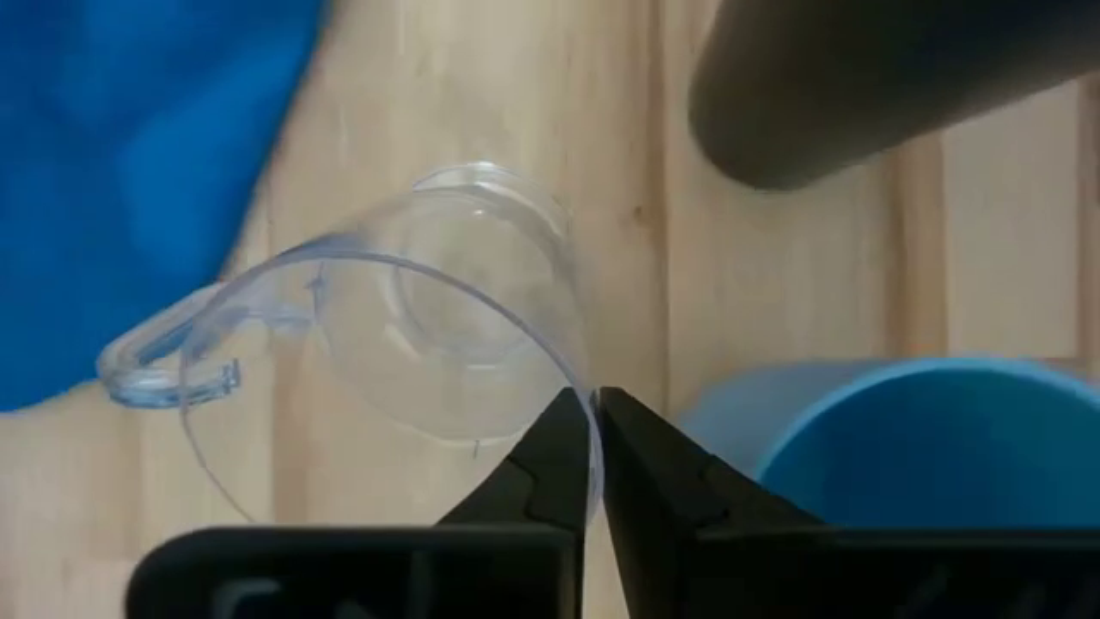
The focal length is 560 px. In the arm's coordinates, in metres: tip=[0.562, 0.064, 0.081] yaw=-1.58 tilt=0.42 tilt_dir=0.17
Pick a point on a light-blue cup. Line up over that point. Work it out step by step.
Light-blue cup: pixel (987, 478)
Where the gripper would land: (597, 380)
Offset right in the picture ≈ 0.084 m
Offset up in the picture ≈ -0.015 m
Picture right, in the arm's axes = (cos(yaw), sin(yaw)) = (cos(-1.58), sin(-1.58)) = (-0.009, -1.000)
Picture up, in the arm's axes = (-sin(yaw), cos(yaw)) = (1.000, -0.009)
Move = offset right * picture right + offset up * picture up = 0.084 * (-0.009, -1.000) + (-0.015) * (1.000, -0.009) = (-0.016, -0.084) m
Target = tip + move = (0.562, 0.064) + (-0.016, -0.084) = (0.546, -0.020) m
Length of the move = sqrt((-0.016)^2 + (-0.084)^2) = 0.086 m
Already lined up (within 0.02 m)? 0.086 >= 0.02, so no
